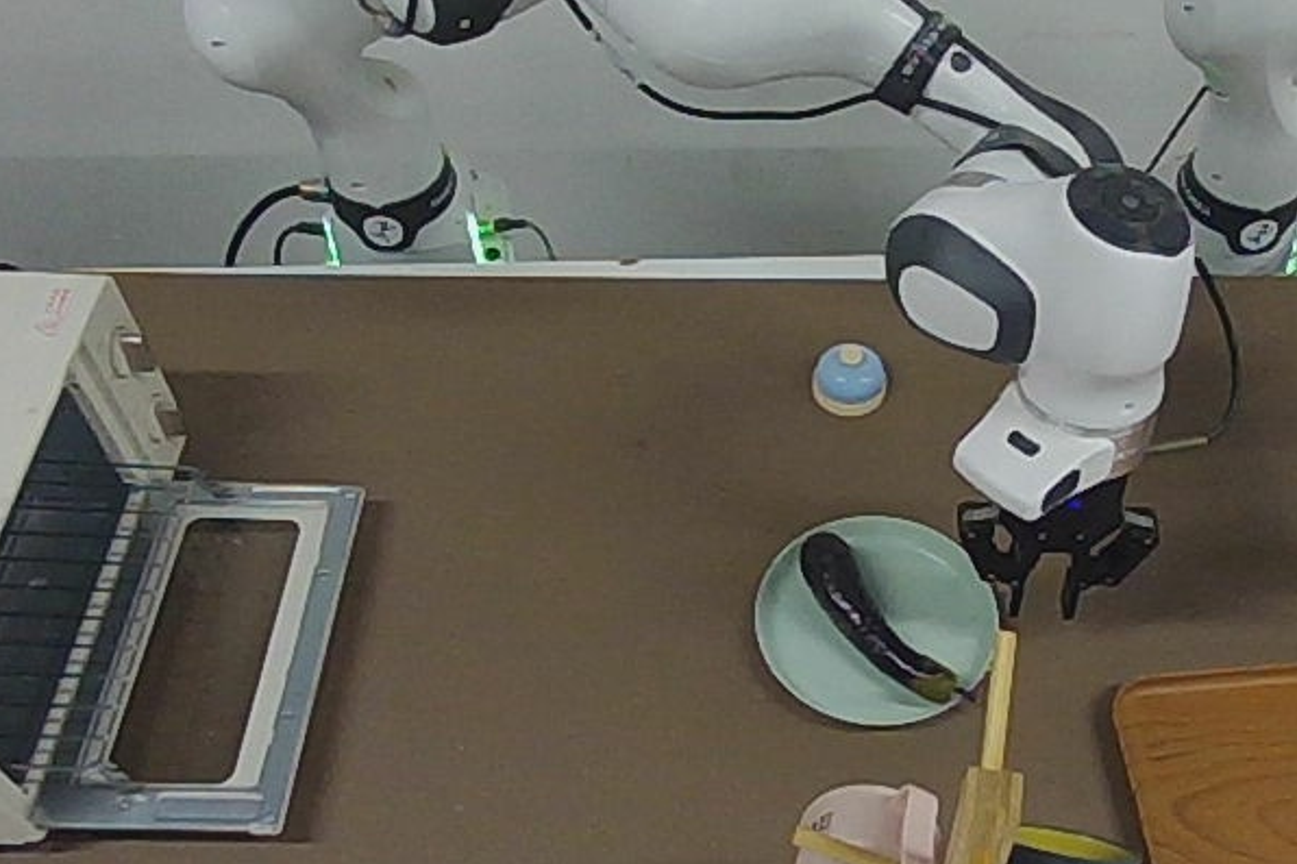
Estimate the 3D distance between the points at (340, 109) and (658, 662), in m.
0.566
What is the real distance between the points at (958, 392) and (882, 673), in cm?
29.7
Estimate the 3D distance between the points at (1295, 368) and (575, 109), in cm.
107.3
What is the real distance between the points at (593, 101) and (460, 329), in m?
0.725
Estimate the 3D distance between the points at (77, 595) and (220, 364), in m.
0.263
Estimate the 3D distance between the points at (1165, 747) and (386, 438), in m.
0.678
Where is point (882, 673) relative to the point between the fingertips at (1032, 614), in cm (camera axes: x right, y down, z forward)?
-11.0, 4.4, 1.1
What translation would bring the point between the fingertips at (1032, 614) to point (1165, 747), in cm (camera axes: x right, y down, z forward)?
9.2, 9.4, -1.9
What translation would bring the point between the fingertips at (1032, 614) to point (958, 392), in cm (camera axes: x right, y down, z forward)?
-3.4, -18.3, 18.6
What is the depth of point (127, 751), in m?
0.935
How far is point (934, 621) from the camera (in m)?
1.029
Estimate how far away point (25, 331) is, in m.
0.916
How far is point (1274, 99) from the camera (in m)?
1.179
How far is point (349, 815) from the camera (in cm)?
93.0
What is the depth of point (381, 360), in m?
1.179
